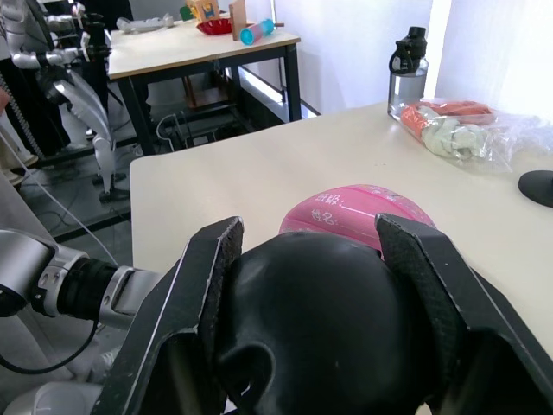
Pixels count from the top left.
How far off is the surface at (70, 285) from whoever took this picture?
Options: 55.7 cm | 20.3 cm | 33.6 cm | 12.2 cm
33.6 cm
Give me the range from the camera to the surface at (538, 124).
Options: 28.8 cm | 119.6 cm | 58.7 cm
58.7 cm
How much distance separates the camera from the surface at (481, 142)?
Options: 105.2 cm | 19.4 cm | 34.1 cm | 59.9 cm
59.9 cm
